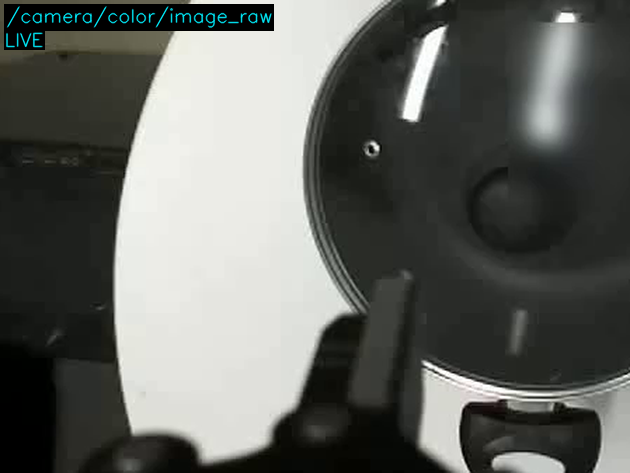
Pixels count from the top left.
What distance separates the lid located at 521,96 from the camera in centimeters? 61.6 centimeters.
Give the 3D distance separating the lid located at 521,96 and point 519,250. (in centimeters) About 15.7 centimeters, straight-line.
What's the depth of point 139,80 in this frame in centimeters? It's about 134.7 centimeters away.
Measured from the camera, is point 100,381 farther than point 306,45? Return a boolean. True
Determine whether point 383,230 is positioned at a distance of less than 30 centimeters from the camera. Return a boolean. False
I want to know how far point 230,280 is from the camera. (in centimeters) Approximately 77.5 centimeters.
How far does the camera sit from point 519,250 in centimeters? Its depth is about 49.2 centimeters.
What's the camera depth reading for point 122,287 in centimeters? 81.3 centimeters.
